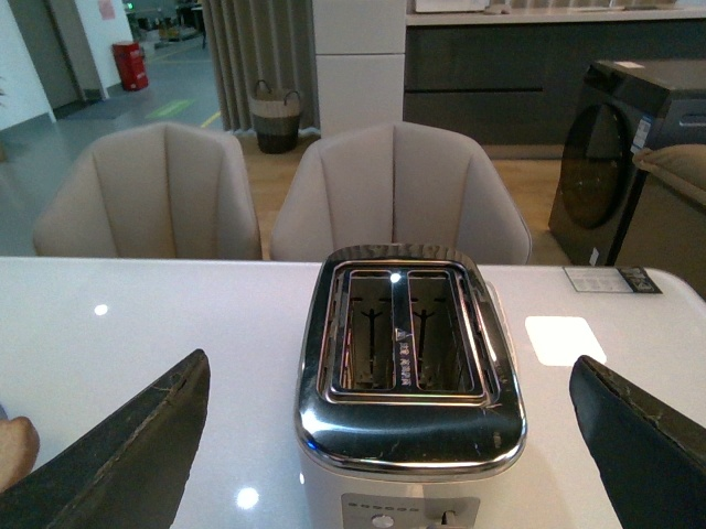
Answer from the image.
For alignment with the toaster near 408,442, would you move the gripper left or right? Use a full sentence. For alignment with the toaster near 408,442, the direction of travel is right.
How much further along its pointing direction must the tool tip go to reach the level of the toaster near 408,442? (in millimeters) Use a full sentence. For the fingertips to be even with the toaster near 408,442, the arm must advance 100 mm.
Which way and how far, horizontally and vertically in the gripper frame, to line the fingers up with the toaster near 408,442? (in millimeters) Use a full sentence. In the end effector's frame, pointing the fingers straight at the toaster near 408,442 calls for a shift of 25 mm to the right and 152 mm down.
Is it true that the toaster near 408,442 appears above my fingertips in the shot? No.
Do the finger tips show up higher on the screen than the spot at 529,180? No.
